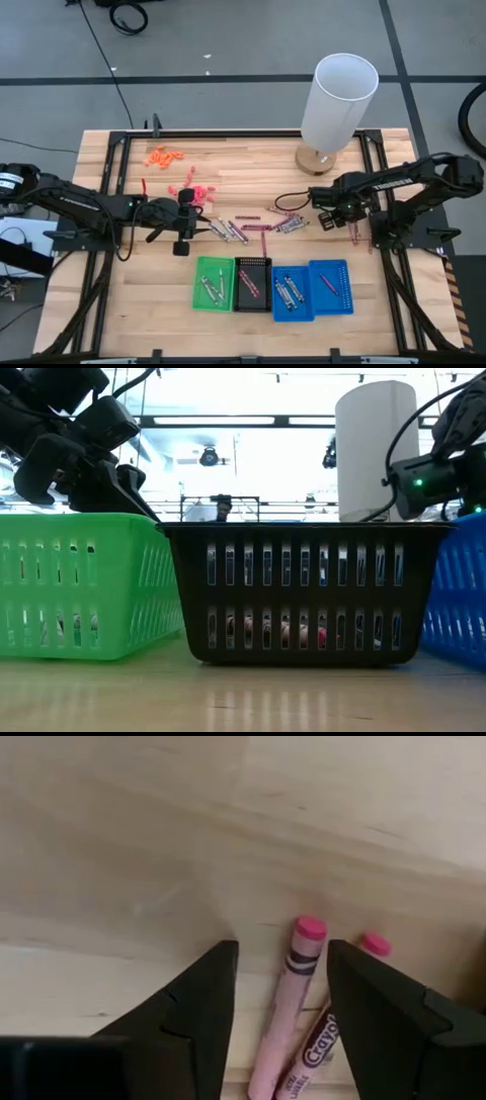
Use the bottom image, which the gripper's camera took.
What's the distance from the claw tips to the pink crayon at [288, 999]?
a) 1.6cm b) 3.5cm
a)
